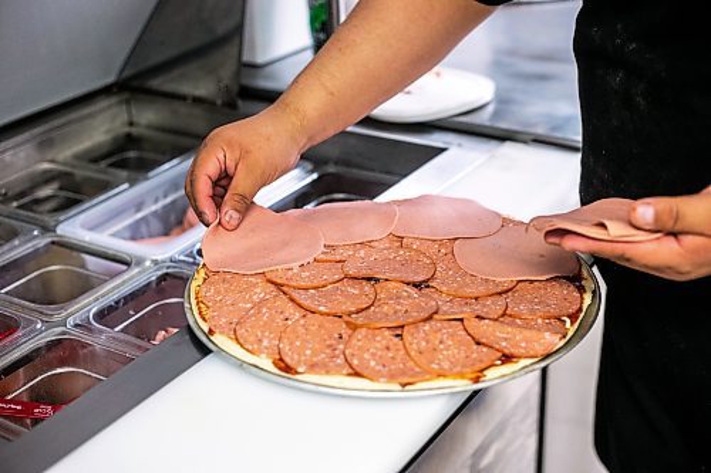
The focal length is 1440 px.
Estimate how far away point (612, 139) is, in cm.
136.6
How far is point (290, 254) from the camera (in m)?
1.371
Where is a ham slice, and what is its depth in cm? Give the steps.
Pixel: (597, 222)
Edges: (531, 220), (660, 233)
Size in the image = √((660 - 531)² + (233 - 220)²) = 130 px
True size ≈ 10.7 cm
Depth = focal length · true size / size in the image = 1440 · 10.7 / 130 = 118.5 cm
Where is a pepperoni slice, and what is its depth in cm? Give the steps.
Pixel: (447, 348)
Edges: (403, 334), (492, 362)
Size in the image = √((492 - 403)² + (362 - 334)²) = 93 px
True size ≈ 8.0 cm
Depth = focal length · true size / size in the image = 1440 · 8.0 / 93 = 123.9 cm
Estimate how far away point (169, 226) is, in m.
1.745
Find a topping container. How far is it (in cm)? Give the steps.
Pixel: (141, 219)
Edges: (57, 232), (186, 209)
Size in the image = √((186 - 57)² + (232 - 209)²) = 131 px
True size ≈ 15.5 cm
Depth = focal length · true size / size in the image = 1440 · 15.5 / 131 = 170.4 cm
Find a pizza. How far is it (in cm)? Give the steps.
Pixel: (388, 296)
Edges: (189, 293), (593, 298)
Size in the image = √((593 - 189)² + (298 - 293)²) = 404 px
True size ≈ 36.7 cm
Depth = focal length · true size / size in the image = 1440 · 36.7 / 404 = 130.8 cm
